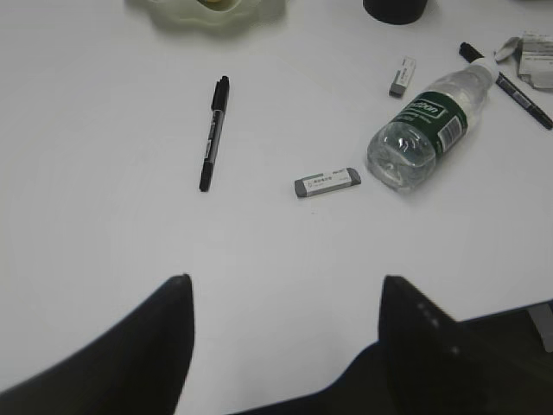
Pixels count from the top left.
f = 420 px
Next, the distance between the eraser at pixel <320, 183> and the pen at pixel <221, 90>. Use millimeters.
147 mm

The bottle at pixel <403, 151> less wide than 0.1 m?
yes

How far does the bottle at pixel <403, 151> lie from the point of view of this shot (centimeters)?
36.6 cm

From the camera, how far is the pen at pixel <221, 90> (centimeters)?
44.0 cm

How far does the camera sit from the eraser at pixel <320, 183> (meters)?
0.390 m

